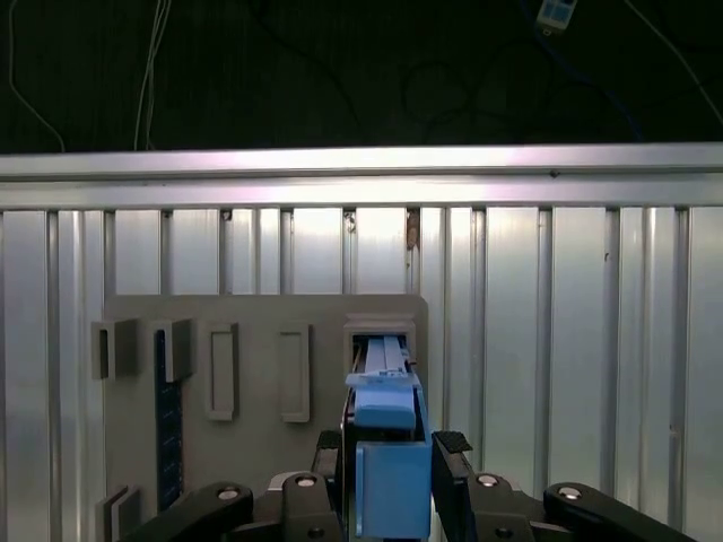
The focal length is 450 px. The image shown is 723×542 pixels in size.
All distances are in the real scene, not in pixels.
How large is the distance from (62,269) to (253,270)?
13.0 cm

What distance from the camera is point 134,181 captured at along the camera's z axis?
290mm

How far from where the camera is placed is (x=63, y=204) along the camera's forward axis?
0.957 feet

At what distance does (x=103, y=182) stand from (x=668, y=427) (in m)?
0.387

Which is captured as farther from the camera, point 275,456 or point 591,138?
point 591,138

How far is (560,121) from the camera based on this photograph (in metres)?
1.045

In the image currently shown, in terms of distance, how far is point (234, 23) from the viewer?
1.104 m

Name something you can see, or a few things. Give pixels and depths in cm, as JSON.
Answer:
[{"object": "slot walls", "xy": [384, 329], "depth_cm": 24.2}]

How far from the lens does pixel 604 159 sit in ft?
0.870

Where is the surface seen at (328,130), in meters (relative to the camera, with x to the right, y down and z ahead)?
(-0.076, -0.355, 1.078)

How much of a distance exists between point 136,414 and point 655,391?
1.061 ft

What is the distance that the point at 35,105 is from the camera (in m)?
1.146

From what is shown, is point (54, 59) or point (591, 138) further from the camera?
point (54, 59)

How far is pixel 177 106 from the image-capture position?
3.642ft

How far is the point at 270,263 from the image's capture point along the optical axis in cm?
28.5

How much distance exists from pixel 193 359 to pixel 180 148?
97.3cm

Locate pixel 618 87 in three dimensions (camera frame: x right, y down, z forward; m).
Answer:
(0.607, -0.446, 1.038)

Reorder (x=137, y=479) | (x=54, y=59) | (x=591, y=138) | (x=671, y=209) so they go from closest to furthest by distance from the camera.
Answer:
(x=671, y=209), (x=137, y=479), (x=591, y=138), (x=54, y=59)
